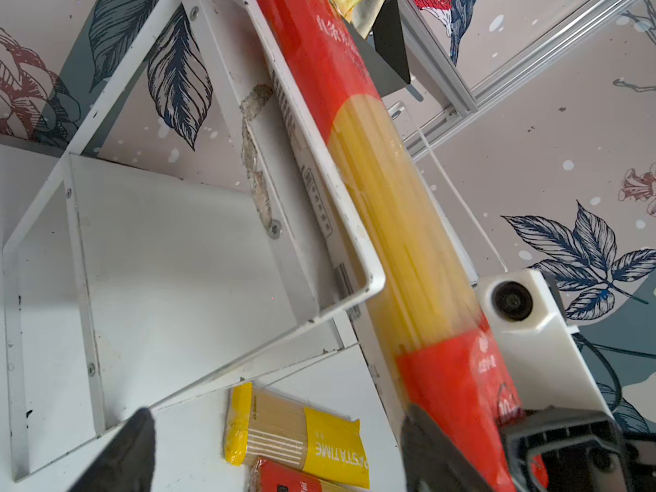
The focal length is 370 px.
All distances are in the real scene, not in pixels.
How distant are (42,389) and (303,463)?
13.26 inches

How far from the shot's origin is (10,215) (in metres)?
0.357

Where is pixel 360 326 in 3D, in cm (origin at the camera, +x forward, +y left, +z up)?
(14.6, -1.1, -2.8)

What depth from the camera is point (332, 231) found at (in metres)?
0.148

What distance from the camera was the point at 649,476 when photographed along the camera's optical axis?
17.7 centimetres

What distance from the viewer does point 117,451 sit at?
0.075 metres

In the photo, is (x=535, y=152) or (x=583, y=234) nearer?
(x=583, y=234)

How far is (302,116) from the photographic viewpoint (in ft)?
0.497

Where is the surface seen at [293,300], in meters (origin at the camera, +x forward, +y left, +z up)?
(0.147, 0.015, -0.020)

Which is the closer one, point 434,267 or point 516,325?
point 434,267

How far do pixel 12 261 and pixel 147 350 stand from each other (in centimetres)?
22.3

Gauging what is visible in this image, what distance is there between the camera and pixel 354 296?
13.5 cm

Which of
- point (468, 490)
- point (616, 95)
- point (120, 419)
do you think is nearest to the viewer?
point (468, 490)

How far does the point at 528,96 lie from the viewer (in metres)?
0.735

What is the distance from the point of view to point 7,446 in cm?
28.9

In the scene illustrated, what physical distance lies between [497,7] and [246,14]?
0.570 metres

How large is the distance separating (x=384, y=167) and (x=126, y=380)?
21.0cm

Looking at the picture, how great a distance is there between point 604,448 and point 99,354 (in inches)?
10.33

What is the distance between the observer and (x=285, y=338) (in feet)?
0.505

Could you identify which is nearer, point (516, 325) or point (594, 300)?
point (516, 325)

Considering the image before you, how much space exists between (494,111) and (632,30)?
0.724ft

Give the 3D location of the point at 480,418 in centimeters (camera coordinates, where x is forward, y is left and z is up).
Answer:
(13.2, -4.7, -5.1)

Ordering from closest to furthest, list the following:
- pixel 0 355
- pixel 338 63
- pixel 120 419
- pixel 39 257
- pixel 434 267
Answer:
pixel 434 267, pixel 338 63, pixel 120 419, pixel 0 355, pixel 39 257
